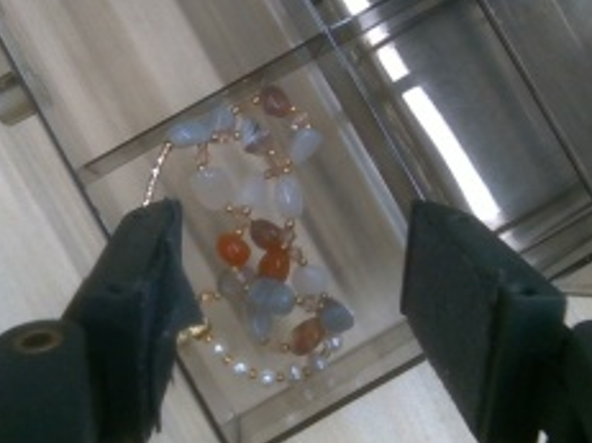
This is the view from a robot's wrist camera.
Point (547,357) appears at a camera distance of 8cm.
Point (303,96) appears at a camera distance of 18cm.
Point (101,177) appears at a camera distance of 16cm.
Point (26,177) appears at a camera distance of 16cm.
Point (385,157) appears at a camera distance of 19cm.
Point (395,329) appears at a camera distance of 19cm.
